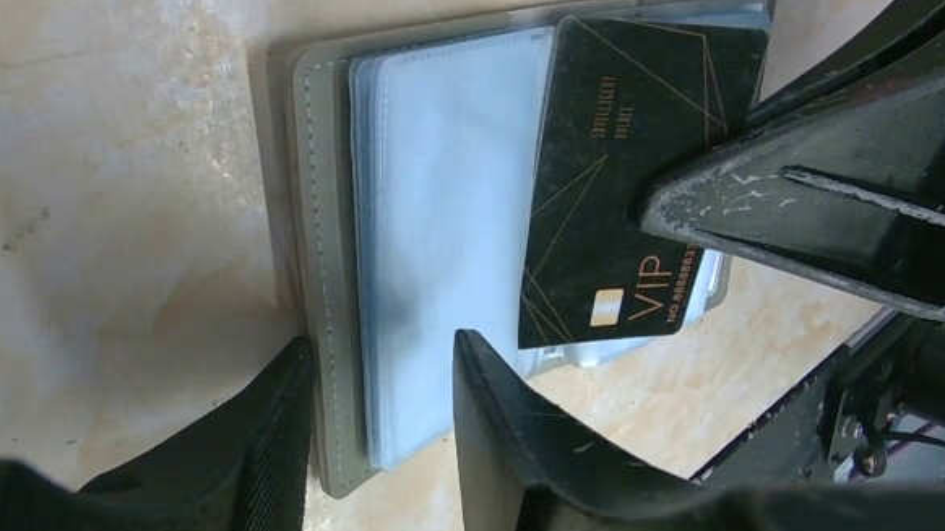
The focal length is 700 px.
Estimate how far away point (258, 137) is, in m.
0.130
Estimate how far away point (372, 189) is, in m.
0.137
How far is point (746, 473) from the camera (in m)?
0.350
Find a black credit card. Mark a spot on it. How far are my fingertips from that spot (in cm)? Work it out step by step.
Where the fingertips would meet: pixel (386, 348), depth ≈ 14.9 cm
Black credit card: pixel (655, 82), depth ≈ 16.9 cm
Forward = object depth − fingertip depth = 16.9 − 14.9 = 2.0 cm
Right of the fingertips ≈ 6.5 cm
Down from the fingertips ≈ -6.1 cm
Distance = √(forward² + right² + down²) = √(2.0² + 6.5² + (-6.1)²) = 9.1 cm
